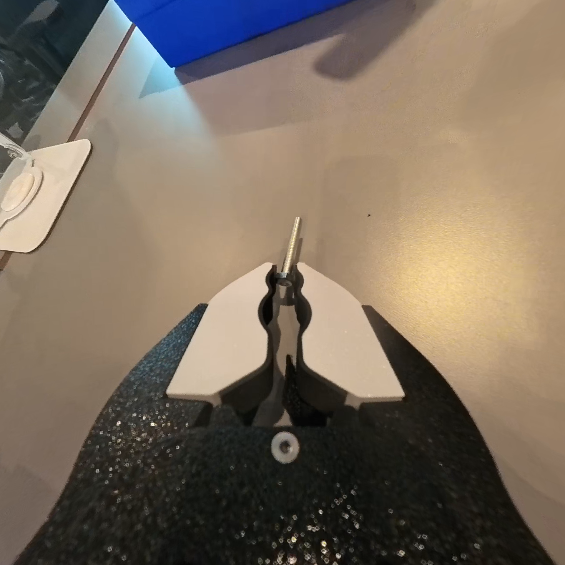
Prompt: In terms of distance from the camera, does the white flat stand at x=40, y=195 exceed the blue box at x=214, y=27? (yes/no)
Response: yes

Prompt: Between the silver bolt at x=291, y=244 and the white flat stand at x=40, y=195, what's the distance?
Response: approximately 384 mm

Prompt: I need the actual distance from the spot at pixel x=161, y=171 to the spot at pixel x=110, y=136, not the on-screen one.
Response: approximately 141 mm

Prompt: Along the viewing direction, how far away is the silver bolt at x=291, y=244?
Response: approximately 143 mm

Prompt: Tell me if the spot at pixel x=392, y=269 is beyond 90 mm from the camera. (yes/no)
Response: yes

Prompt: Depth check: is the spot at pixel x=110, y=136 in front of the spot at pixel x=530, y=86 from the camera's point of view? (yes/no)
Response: no

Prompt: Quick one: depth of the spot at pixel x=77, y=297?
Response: approximately 226 mm

